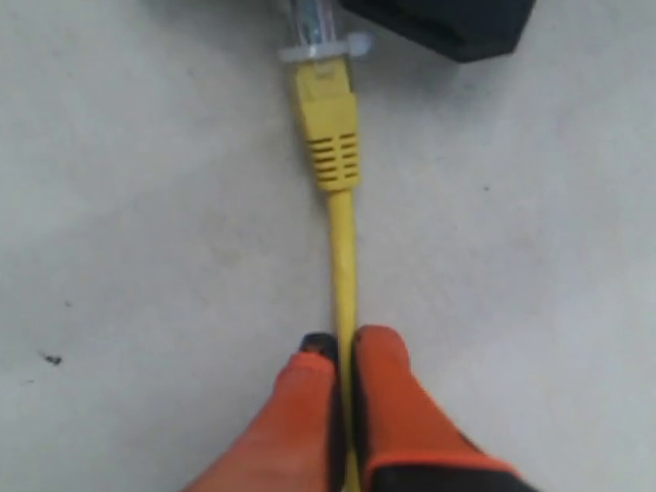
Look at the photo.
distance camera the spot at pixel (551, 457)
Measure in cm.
Roughly 15.6 cm.

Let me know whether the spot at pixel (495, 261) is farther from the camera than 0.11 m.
Yes.

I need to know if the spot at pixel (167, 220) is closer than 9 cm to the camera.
No.

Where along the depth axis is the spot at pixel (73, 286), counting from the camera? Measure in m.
Roughly 0.122 m.

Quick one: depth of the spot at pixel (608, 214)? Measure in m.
Roughly 0.145 m.

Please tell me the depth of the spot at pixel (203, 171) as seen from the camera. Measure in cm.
Roughly 12.3 cm.

